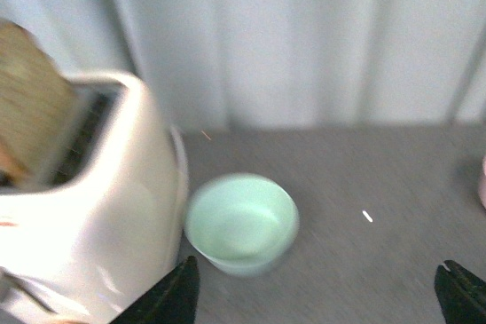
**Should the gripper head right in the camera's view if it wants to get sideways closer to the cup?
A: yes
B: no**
B

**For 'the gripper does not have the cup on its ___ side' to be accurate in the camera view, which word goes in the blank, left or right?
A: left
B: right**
B

